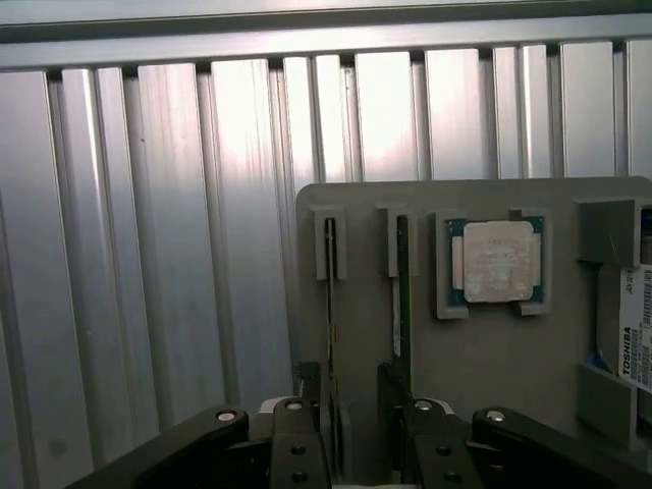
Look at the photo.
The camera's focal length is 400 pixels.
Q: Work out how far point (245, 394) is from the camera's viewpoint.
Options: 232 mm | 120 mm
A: 232 mm
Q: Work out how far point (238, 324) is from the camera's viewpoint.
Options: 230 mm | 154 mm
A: 230 mm
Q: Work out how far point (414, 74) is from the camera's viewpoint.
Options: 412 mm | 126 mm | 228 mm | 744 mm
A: 228 mm
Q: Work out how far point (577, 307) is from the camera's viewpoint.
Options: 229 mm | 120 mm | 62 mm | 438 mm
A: 229 mm
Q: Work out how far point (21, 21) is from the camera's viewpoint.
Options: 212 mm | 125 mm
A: 212 mm
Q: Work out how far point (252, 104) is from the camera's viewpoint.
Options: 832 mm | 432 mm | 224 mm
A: 224 mm
